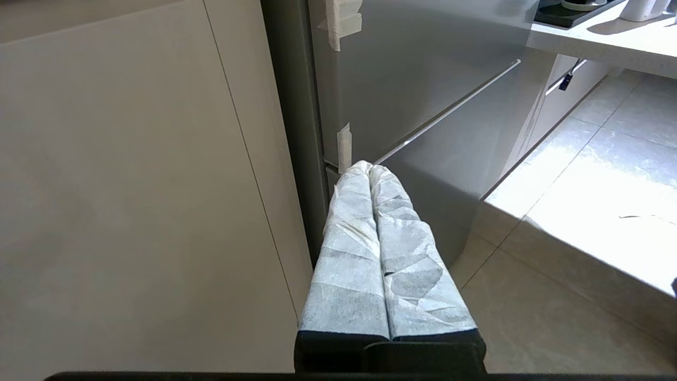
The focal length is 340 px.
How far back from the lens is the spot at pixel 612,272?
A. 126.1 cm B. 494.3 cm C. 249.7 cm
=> A
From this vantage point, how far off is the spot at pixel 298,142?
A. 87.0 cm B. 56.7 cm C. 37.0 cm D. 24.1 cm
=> B
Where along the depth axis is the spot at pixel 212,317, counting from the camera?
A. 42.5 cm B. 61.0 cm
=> B
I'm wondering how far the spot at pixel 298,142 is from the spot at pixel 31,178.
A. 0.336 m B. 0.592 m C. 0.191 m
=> A
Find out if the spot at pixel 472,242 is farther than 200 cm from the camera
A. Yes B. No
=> B
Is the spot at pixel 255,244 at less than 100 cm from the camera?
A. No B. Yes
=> B
